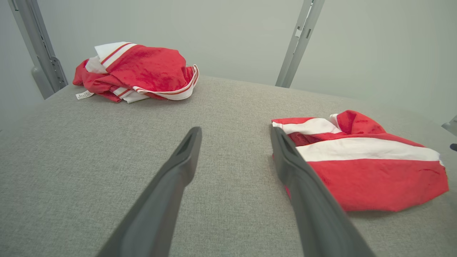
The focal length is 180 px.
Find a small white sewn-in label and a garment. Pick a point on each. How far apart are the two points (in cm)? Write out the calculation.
Small white sewn-in label: at (84, 95), depth ≈ 32.1 cm
Garment: at (134, 72), depth ≈ 30.5 cm
Gap in the image plane ≈ 11.1 cm
Depth gap = 32.1 - 30.5 = 1.6 cm
Total distance = sqrt(gap in the image plane^2 + depth gap^2) = sqrt(11.1^2 + 1.6^2) = 11.2 cm
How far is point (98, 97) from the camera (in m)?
0.320
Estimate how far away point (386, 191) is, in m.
0.208
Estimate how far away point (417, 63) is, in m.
0.735
